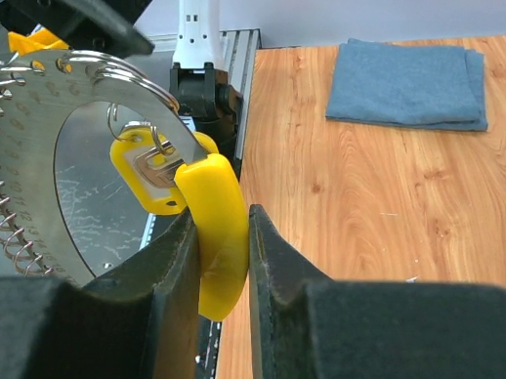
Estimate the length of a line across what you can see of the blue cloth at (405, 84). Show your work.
Real span ≈ 23.6 cm
Edge pixels: (333, 80), (483, 90)
Apparent span = √((483 − 333)² + (90 − 80)²) = 150 px
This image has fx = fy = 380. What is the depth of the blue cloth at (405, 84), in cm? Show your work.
Depth = focal length × real span / apparent span = 380 × 23.6 / 150 = 59.8 cm
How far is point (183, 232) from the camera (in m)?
0.11
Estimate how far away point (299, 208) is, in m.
0.54
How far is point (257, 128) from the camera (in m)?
0.65
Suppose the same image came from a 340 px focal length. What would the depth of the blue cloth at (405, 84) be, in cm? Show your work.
Depth = focal length × real span / apparent span = 340 × 23.6 / 150 = 53.5 cm
